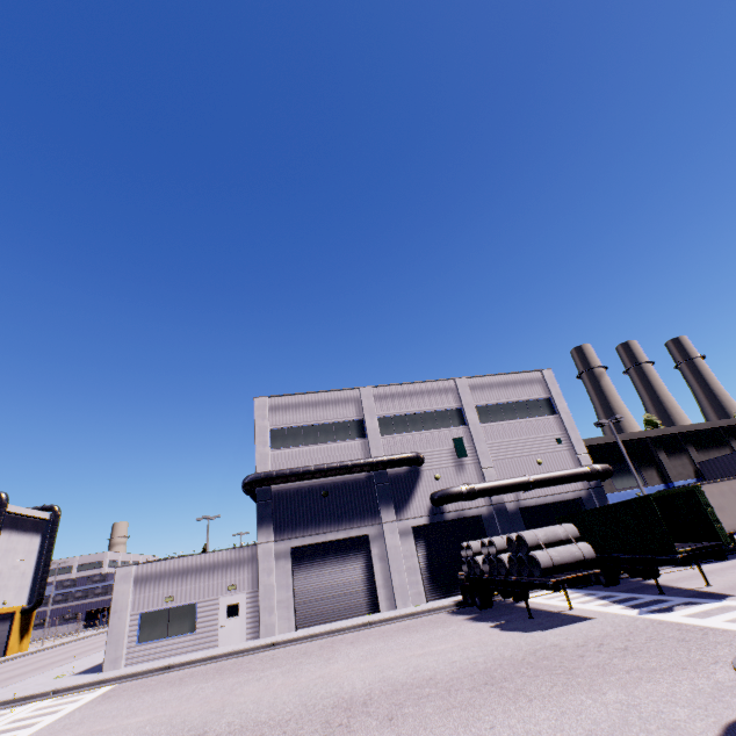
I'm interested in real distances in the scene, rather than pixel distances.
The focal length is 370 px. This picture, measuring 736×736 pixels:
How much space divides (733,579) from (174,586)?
27.5 meters

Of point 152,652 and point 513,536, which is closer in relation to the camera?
point 513,536

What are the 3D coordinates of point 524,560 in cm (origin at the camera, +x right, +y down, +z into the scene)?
(639, 796, 1515)

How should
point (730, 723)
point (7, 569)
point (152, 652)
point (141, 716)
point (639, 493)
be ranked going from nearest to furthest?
point (730, 723)
point (141, 716)
point (152, 652)
point (639, 493)
point (7, 569)

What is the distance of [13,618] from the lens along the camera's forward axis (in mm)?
44521

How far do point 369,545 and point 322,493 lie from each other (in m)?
4.50

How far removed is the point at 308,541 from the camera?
23753 mm

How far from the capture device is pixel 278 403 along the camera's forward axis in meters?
28.0

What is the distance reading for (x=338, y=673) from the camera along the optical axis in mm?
12357

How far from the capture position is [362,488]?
84.6 ft

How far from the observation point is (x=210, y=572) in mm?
22313

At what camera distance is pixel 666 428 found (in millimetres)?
42050

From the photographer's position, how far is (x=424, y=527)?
25.4m

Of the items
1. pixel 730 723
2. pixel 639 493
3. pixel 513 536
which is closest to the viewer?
pixel 730 723

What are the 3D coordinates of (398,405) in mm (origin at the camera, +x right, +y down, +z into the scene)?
(2426, 3169, 29127)

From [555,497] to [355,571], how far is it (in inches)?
603

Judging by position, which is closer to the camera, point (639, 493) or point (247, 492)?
point (247, 492)

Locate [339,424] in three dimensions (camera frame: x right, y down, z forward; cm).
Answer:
(-213, 444, 2794)

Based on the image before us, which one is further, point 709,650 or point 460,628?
point 460,628

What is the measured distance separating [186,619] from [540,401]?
29.1 m

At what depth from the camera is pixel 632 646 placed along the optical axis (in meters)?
9.90

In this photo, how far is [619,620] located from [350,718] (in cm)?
973

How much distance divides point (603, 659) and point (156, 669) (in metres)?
19.9
